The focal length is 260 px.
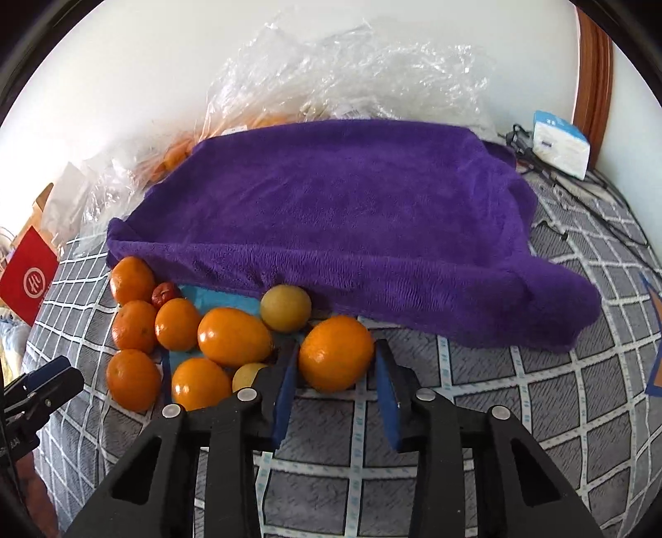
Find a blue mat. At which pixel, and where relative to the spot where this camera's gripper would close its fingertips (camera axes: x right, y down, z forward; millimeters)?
(215, 300), offset (-82, -24, 28)

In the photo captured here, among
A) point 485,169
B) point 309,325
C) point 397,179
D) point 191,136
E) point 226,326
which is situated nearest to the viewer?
point 226,326

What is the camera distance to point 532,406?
8.9 centimetres

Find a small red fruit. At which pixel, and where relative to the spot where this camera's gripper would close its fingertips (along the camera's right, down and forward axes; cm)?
[164,293], offset (-11.8, -2.9, 1.7)

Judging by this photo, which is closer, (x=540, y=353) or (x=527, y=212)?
(x=540, y=353)

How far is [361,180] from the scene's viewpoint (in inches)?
8.38

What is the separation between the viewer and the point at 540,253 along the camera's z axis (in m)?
0.141

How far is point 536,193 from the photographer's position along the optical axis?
0.587 feet

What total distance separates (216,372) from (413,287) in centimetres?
10.0

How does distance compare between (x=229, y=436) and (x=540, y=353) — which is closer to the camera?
(x=229, y=436)

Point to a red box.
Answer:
(29, 281)

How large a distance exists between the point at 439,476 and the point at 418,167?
23.9 centimetres

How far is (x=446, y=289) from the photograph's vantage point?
106 millimetres

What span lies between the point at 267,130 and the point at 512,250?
28.5cm

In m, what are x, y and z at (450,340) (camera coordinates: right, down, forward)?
(0.060, 0.031, 0.122)

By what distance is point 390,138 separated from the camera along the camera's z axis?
23.5 centimetres

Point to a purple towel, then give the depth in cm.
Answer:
(351, 215), 18.4 cm

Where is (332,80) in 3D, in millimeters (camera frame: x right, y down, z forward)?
(-4, -283, 276)

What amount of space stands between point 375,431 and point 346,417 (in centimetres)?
1.5

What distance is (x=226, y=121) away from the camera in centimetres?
30.9

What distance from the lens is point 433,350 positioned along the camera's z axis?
0.395 ft

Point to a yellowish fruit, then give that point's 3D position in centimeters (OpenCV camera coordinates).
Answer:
(285, 308), at (-2.5, 1.3, 12.5)
